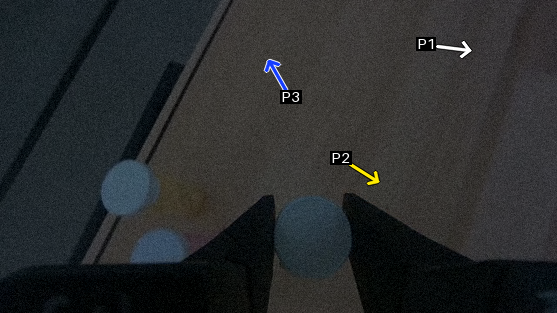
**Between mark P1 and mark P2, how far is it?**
103 mm

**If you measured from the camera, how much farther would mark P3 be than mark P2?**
35 mm

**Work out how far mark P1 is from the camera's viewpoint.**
178 mm

